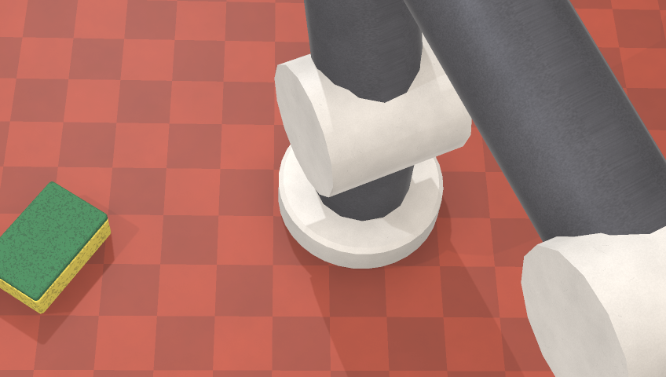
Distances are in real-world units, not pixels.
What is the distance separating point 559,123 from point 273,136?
0.458 m

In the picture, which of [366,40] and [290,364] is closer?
[366,40]

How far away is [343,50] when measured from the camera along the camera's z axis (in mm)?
826

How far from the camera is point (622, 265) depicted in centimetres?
61.1

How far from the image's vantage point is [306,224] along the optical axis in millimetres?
976

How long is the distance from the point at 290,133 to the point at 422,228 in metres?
0.144

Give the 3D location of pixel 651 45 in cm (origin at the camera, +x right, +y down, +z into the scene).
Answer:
(31.1, -13.9, 113.6)

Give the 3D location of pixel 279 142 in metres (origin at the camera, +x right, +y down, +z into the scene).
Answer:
(-0.049, -0.042, 1.057)

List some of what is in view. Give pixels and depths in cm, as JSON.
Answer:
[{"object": "sponge", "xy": [49, 246], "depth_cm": 95.7}]

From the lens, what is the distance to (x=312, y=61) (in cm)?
86.9

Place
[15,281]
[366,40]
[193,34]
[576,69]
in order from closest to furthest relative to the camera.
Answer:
1. [576,69]
2. [366,40]
3. [15,281]
4. [193,34]

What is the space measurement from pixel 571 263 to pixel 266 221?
441 mm

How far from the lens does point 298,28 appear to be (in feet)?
3.689

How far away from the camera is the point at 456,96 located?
0.871 meters

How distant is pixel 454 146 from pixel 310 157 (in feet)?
0.371

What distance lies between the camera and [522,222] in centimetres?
102.8

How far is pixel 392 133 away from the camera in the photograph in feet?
2.822

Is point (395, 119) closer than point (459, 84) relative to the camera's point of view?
No
